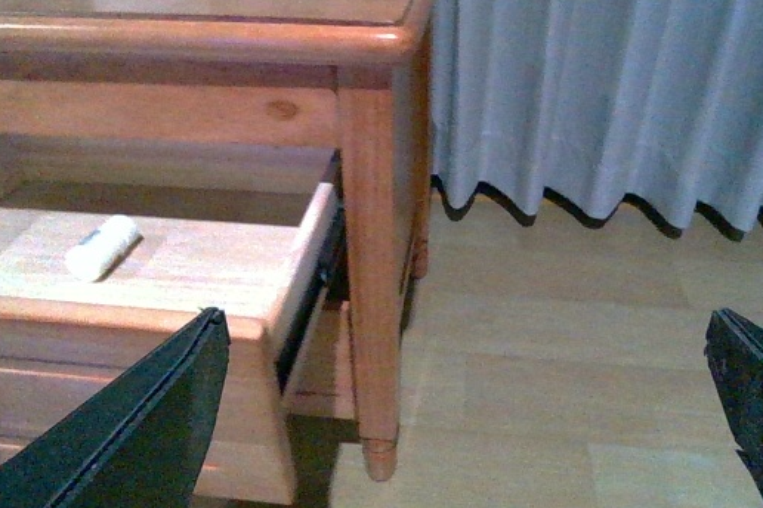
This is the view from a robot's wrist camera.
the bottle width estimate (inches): 1.2
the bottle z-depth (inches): 17.4
